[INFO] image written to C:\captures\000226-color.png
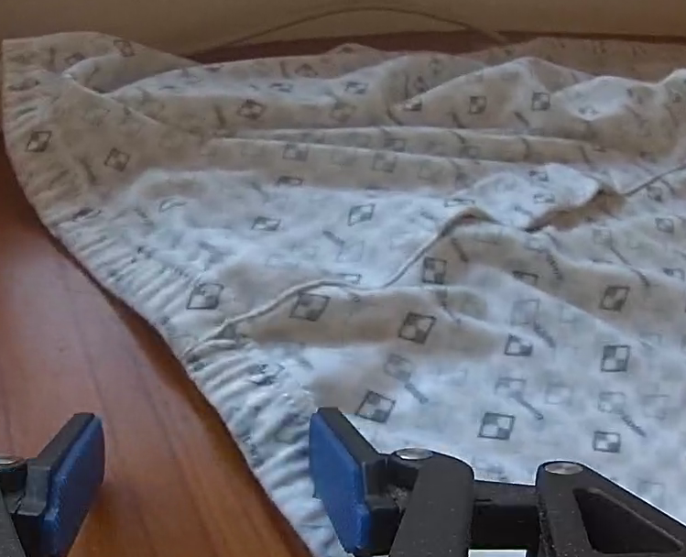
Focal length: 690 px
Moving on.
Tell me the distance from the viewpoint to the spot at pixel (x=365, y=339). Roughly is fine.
Approx. 208 mm
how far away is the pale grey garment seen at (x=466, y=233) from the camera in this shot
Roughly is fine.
Approx. 243 mm
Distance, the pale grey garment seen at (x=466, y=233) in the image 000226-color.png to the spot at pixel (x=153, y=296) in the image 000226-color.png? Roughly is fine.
Approx. 110 mm
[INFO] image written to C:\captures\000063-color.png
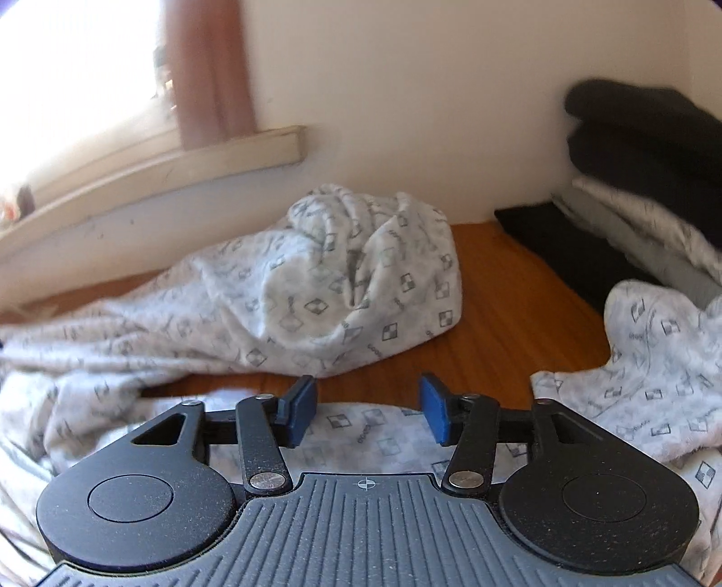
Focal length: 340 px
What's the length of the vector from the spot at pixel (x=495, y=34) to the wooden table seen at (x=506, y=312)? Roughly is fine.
Approx. 241 mm
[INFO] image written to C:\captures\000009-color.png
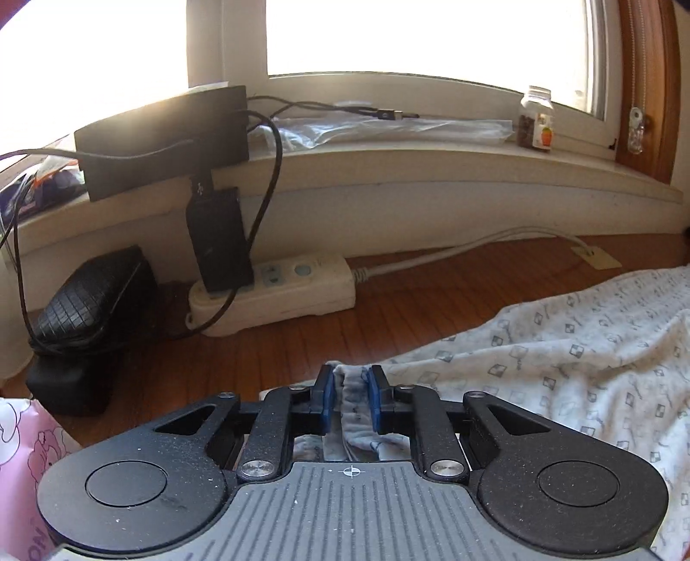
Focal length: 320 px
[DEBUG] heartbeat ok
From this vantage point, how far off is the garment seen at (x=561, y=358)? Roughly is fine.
Approx. 170 mm
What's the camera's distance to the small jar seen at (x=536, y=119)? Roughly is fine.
Approx. 308 mm
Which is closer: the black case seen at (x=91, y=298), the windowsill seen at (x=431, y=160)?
The black case
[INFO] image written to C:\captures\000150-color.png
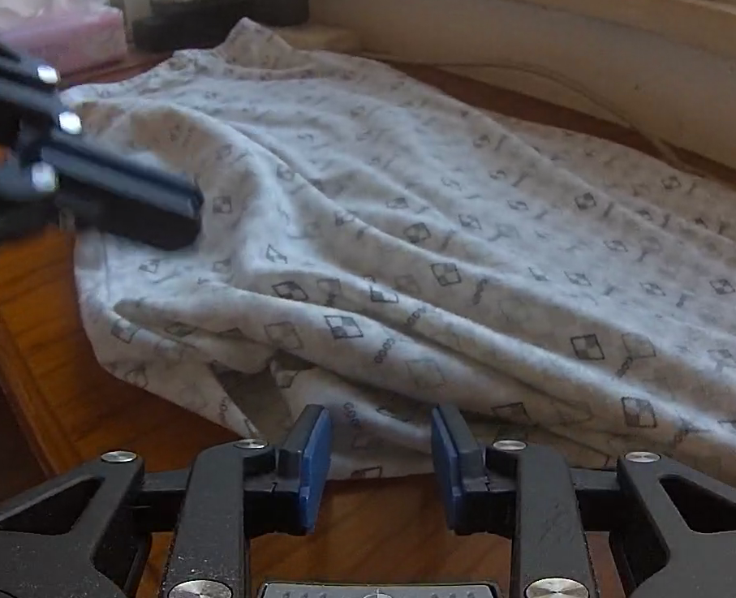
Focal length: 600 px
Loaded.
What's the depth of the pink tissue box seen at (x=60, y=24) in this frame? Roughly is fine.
Approx. 491 mm
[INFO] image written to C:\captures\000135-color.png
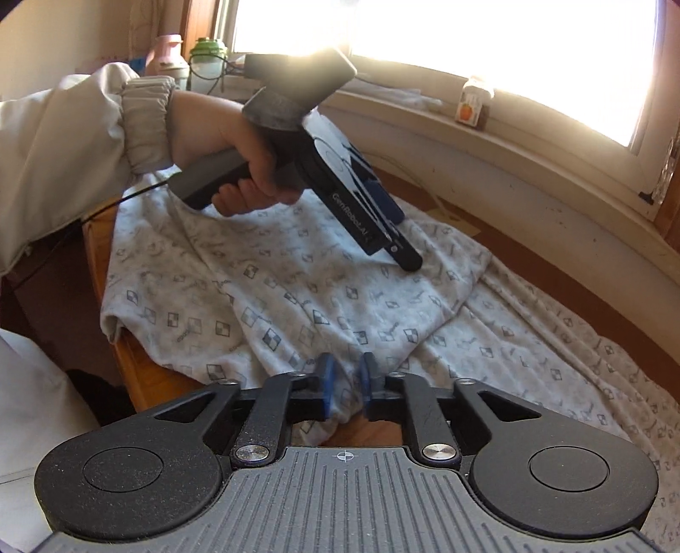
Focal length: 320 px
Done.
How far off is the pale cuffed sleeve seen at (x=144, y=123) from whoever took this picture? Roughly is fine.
Approx. 196 mm
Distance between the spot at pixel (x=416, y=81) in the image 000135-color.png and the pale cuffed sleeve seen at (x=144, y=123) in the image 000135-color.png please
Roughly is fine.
Approx. 459 mm
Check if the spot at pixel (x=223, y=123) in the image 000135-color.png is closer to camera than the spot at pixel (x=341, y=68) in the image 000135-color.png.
Nope
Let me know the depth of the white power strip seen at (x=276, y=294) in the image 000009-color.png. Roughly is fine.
Approx. 226 mm
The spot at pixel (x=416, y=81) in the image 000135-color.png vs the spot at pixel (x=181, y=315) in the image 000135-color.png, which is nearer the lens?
The spot at pixel (x=181, y=315) in the image 000135-color.png
